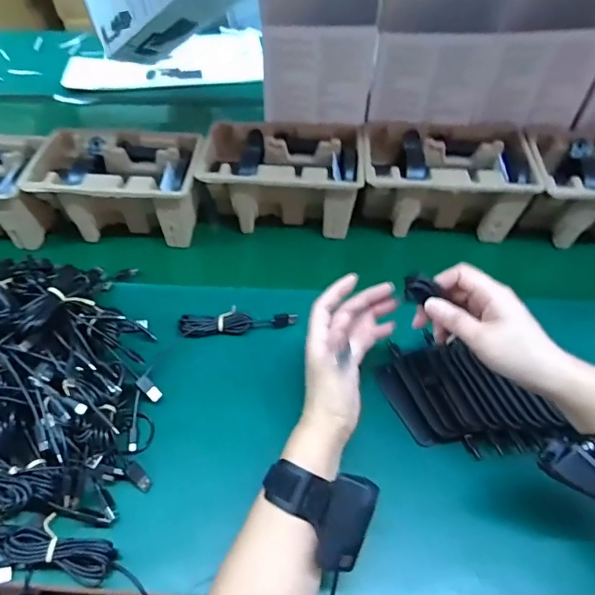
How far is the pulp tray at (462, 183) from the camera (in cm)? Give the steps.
Endpoints: (365, 179), (542, 187)
Real size ≈ 25.8 cm
Apparent size = sqrt((542 - 365)^2 + (187 - 179)^2) = 177 px
Focal length ≈ 450 px
Depth = focal length * real size / apparent size = 450 * 25.8 / 177 = 65.6 cm
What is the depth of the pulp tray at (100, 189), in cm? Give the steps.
Endpoints: (19, 182), (197, 191)
Real size ≈ 26.3 cm
Apparent size = sqrt((197 - 19)^2 + (191 - 182)^2) = 178 px
Depth = focal length * real size / apparent size = 450 * 26.3 / 178 = 66.5 cm
